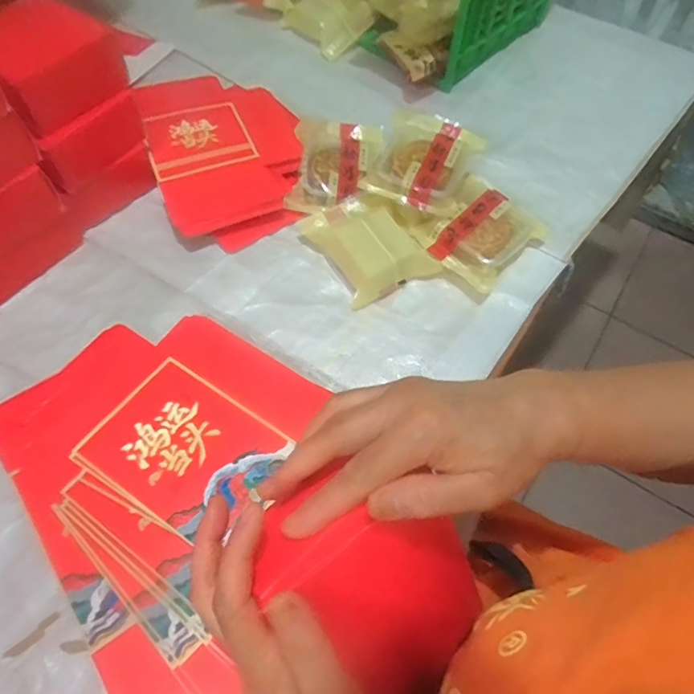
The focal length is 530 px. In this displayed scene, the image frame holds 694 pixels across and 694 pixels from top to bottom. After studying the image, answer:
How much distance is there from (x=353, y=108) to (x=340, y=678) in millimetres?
682

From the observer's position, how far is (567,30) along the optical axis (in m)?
0.806

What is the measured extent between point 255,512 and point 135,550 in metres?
0.216

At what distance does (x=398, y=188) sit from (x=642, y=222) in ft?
3.837

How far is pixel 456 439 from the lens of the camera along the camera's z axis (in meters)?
0.266

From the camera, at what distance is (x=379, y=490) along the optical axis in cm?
26.3

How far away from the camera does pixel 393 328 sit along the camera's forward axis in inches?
21.41

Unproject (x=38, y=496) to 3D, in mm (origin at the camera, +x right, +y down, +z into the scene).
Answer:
(-258, 124, 443)

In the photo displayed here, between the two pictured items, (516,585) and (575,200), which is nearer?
(516,585)

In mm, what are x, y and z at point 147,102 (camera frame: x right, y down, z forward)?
(-242, -296, 643)

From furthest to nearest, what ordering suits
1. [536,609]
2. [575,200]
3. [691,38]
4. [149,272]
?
[691,38] → [575,200] → [149,272] → [536,609]

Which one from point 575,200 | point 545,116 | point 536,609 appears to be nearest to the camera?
point 536,609

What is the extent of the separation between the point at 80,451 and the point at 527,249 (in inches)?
19.66

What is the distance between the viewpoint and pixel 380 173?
0.580 metres

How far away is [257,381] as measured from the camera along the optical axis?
49.8cm

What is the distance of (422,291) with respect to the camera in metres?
0.575

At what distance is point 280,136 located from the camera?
641mm

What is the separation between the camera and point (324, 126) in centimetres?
62.8

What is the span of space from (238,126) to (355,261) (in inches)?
9.45

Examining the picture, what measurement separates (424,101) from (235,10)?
0.336 m

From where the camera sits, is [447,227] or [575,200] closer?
[447,227]

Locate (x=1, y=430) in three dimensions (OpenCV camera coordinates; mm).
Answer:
(-306, 74, 470)

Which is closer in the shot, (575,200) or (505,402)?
(505,402)
